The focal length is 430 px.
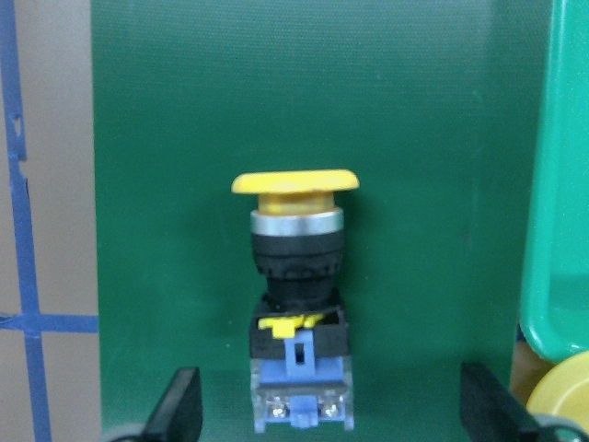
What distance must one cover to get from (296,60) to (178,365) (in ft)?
0.377

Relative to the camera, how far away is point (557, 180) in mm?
209

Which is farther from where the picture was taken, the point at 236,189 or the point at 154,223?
the point at 154,223

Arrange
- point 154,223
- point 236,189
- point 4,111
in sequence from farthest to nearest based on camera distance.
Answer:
1. point 4,111
2. point 154,223
3. point 236,189

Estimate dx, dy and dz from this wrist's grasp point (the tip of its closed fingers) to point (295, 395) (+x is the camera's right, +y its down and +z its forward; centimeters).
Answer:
(-1.2, -0.7, -3.6)

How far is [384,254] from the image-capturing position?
0.483ft

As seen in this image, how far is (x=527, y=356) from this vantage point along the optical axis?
22.1 centimetres

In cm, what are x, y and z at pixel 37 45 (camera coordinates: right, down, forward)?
(-13.2, -9.0, 21.7)

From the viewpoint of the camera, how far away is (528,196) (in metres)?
0.142

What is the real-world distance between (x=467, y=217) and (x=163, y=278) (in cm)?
10.7

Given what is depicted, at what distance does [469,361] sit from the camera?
0.151m

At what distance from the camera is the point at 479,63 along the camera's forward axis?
5.41 inches

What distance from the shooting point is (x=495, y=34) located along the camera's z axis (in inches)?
5.35

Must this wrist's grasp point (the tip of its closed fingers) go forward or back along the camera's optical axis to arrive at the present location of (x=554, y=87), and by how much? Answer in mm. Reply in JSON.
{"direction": "forward", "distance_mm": 23}

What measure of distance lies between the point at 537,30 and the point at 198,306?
0.145 metres

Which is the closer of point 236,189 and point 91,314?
point 236,189

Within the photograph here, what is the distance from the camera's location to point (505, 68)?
5.40 inches

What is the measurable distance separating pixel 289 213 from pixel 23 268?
18.6cm

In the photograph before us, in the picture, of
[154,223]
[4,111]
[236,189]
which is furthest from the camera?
[4,111]

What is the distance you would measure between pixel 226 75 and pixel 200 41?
0.014 meters

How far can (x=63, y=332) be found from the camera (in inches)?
9.33

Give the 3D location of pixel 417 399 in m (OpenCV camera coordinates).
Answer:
(0.043, 0.064, 0.154)

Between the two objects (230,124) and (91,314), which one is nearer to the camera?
(230,124)

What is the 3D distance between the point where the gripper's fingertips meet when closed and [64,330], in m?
0.160

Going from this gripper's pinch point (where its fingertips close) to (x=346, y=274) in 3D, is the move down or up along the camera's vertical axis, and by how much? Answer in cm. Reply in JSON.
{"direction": "up", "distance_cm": 3.9}

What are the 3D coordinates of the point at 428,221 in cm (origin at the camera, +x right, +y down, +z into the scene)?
(4.5, 0.0, 14.5)

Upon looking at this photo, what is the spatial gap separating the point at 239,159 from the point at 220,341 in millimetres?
65
